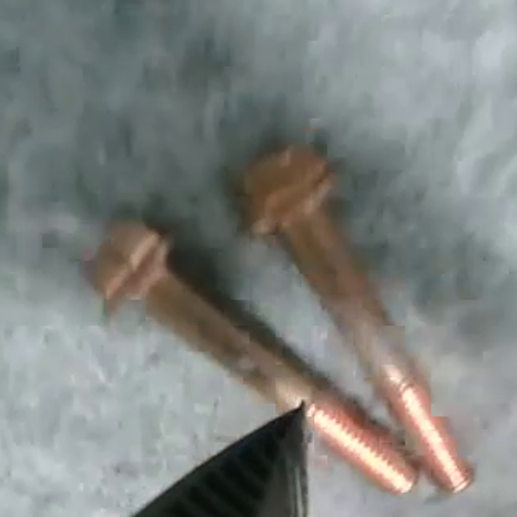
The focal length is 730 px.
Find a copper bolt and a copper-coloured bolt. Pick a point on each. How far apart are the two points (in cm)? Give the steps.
Copper bolt: pixel (130, 261), depth ≈ 12.4 cm
Copper-coloured bolt: pixel (289, 183), depth ≈ 12.8 cm
Offset across the image ≈ 3.0 cm
Depth offset = 12.8 - 12.4 = 0.4 cm
Straight-line distance = √(offset across the image² + depth offset²) = √(3.0² + 0.4²) = 3.0 cm
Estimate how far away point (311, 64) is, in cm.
12.8
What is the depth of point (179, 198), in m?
0.134
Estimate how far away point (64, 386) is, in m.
0.144
